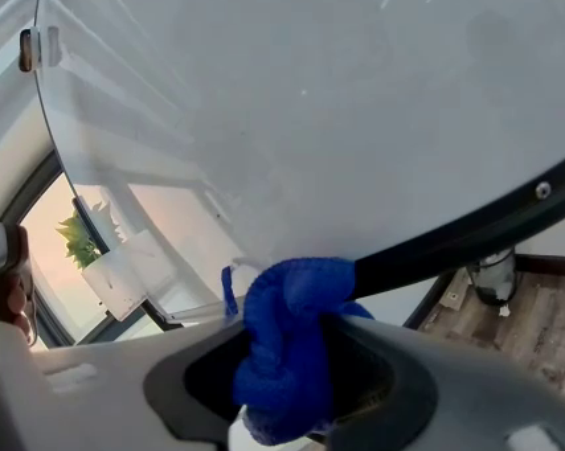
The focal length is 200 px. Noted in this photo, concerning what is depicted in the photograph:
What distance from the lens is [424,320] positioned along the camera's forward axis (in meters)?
0.773

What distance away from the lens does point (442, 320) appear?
27.64 inches

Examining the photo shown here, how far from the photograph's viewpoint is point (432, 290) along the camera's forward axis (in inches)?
30.97

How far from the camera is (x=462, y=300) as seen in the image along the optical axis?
26.72 inches

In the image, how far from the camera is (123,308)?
262 mm

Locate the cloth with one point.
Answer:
(293, 340)
